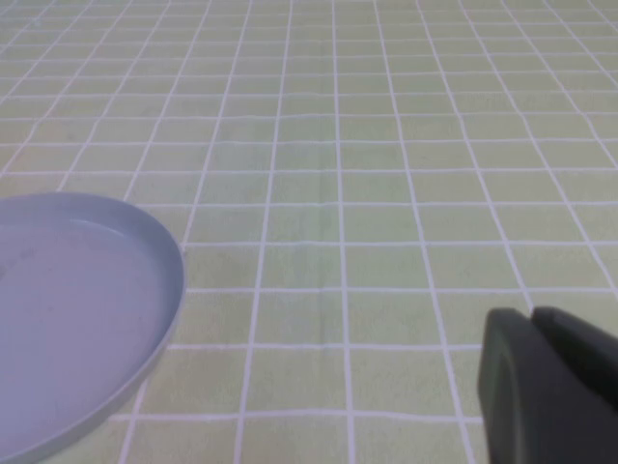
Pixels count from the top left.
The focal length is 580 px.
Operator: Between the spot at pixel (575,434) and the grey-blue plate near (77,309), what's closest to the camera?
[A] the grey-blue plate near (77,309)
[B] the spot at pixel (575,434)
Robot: [B]
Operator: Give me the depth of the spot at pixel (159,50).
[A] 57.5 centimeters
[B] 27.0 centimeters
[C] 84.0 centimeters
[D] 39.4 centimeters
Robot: [A]
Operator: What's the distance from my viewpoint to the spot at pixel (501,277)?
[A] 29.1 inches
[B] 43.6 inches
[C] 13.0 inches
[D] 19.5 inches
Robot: [C]
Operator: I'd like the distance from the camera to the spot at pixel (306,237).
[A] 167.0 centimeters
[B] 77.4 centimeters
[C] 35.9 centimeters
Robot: [C]
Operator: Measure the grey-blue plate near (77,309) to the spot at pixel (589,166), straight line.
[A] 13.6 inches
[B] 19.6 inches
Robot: [A]
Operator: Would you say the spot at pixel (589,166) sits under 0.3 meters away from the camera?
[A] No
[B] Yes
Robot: [A]
